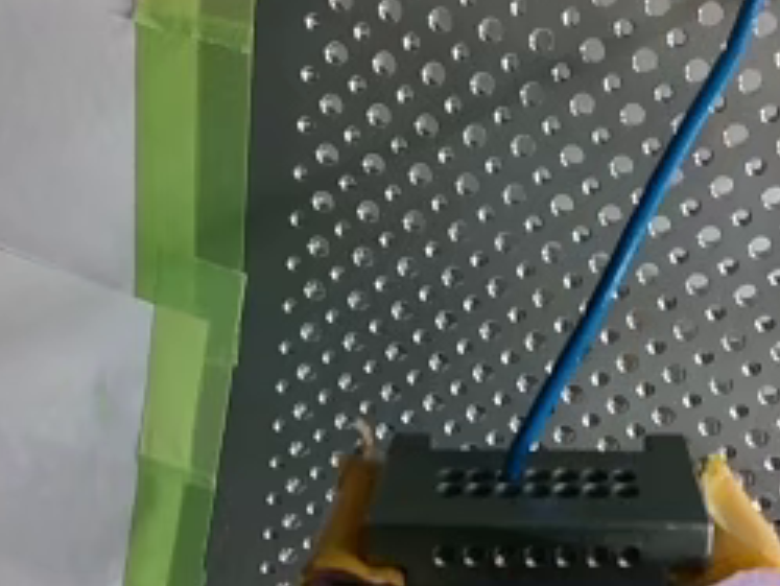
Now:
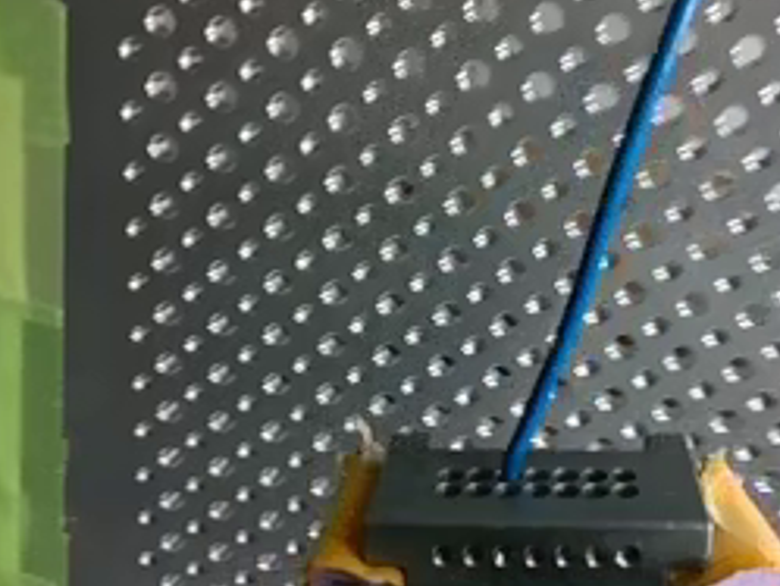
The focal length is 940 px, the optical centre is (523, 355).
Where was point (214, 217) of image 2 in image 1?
[336, 422]
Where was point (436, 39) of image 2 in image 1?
[509, 316]
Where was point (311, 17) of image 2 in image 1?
[420, 295]
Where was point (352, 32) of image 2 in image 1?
[448, 307]
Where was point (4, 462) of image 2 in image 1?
[156, 584]
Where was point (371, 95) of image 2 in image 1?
[459, 348]
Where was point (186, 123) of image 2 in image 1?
[323, 358]
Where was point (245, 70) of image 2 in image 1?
[370, 326]
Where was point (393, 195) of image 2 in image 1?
[469, 416]
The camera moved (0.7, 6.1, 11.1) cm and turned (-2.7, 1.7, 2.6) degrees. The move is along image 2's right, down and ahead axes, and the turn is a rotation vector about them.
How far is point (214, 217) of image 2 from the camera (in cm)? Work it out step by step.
In image 1: (336, 422)
Lens distortion: small
Corrected for the turn = (336, 422) rotated by (2.7, -1.7, -2.6) degrees = (310, 387)
Shift in y = 387 - 217 = 170 px
Pixels from centre = 387 - 355 = 32 px
Depth = (focal length · move down - pixels from centre · move ahead) / shift = (940 · 6.1 - 32 · 11.1) / 170 = (5734 - 355.2) / 170 = 5378.8 / 170 = 31.6 cm
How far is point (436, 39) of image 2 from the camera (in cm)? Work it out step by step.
In image 1: (509, 316)
Lens distortion: small
Corrected for the turn = (509, 316) rotated by (2.7, -1.7, -2.6) degrees = (478, 273)
Shift in y = 273 - 39 = 234 px
Pixels from centre = 273 - 355 = -82 px
Depth = (focal length · move down - pixels from centre · move ahead) / shift = (940 · 6.1 - (-82) · 11.1) / 234 = (5734 - (-910.2)) / 234 = 6644.2 / 234 = 28.4 cm
